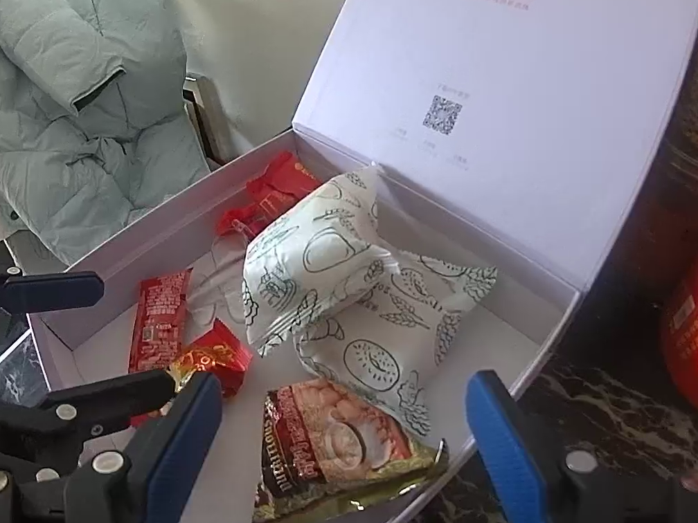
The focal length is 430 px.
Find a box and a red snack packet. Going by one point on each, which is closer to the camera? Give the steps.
Box: at (506, 54), depth ≈ 19.5 cm
Red snack packet: at (275, 192), depth ≈ 26.2 cm
Compare the depths: 19.5 < 26.2
Closer: box
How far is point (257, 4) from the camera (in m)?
0.546
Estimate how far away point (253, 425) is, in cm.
21.1
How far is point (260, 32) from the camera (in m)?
0.585
